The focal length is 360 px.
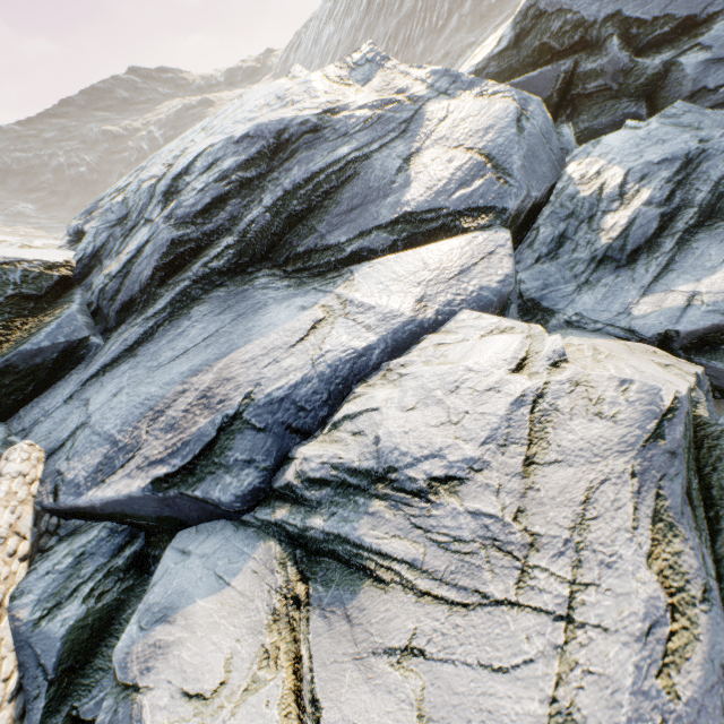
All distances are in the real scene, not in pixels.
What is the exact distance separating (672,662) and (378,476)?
252cm

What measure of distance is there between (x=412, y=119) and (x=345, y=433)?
30.5ft

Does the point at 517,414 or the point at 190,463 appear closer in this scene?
the point at 517,414

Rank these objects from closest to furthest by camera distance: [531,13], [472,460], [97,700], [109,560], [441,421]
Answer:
[472,460] → [441,421] → [97,700] → [109,560] → [531,13]

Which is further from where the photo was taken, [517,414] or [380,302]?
[380,302]

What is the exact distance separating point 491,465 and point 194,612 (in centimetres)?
396

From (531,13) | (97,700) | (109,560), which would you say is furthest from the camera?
(531,13)

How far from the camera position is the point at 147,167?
14.4 m

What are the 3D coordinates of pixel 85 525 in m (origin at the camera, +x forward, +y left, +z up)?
(6.56, 5.01, -2.96)

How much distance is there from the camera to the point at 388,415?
4422mm

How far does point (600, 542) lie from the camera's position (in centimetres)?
263

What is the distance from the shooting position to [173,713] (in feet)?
11.6

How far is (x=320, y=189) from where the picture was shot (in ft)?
30.8

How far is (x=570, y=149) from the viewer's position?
32.3ft

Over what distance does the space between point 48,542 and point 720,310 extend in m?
11.8

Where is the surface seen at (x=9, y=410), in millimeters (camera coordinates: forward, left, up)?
(8906, 8670, -1183)

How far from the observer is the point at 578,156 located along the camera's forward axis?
9.28m

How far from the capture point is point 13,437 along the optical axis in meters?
7.98

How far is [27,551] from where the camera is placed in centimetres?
583

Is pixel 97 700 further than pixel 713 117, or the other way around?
pixel 713 117

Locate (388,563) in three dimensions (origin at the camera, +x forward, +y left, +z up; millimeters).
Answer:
(3408, -250, -1901)

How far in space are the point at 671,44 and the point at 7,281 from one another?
19653 millimetres

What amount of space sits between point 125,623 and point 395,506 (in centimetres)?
512
